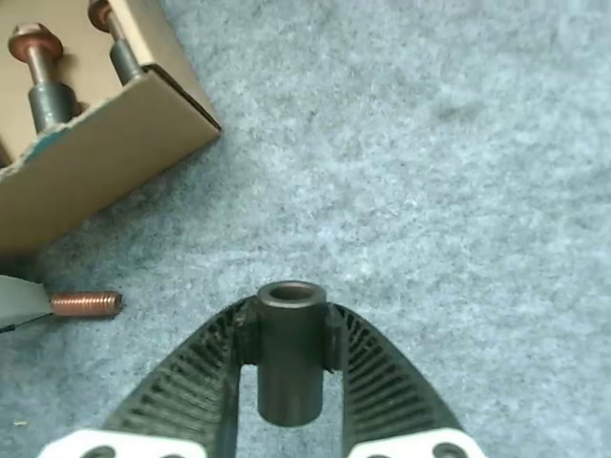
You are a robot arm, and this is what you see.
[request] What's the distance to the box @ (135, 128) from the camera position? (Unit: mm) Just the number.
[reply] 145
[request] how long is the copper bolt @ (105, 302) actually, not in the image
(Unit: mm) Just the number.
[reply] 28
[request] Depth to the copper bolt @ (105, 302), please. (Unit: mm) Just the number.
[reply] 168
